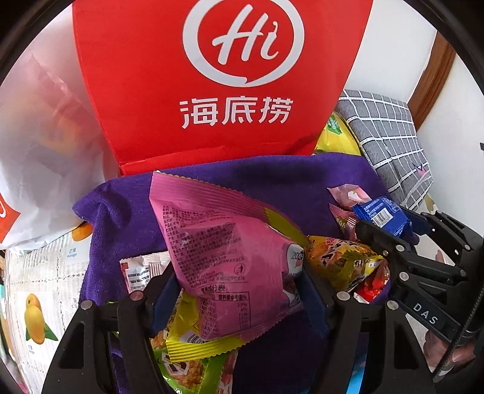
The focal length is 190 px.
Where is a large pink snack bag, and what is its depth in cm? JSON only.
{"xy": [230, 260], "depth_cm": 8.2}
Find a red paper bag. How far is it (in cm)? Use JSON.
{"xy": [187, 82], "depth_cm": 10.3}
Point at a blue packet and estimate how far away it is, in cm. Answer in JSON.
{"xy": [380, 211], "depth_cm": 12.8}
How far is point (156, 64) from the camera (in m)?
0.08
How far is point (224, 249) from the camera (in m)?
0.08
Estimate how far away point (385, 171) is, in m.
0.20
